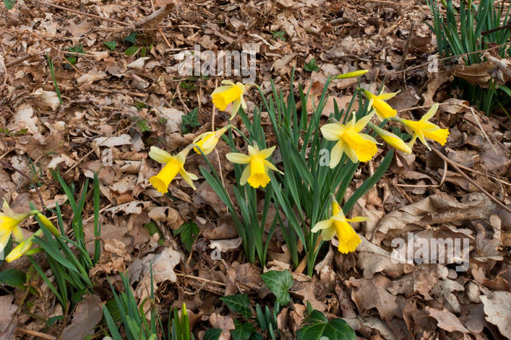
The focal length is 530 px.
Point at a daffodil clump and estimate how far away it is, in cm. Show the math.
Pixel: (298, 162)
Endpoints: (158, 191), (447, 133)
Size in the image = sqrt((447 - 158)**2 + (191 - 133)**2) = 295 px
Physical size ~ 30.0 cm
Depth = focal length * physical size / size in the image = 530 * 30.0 / 295 = 53.9 cm
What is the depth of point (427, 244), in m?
0.58
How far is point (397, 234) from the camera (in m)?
0.60
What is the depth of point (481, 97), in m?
0.75
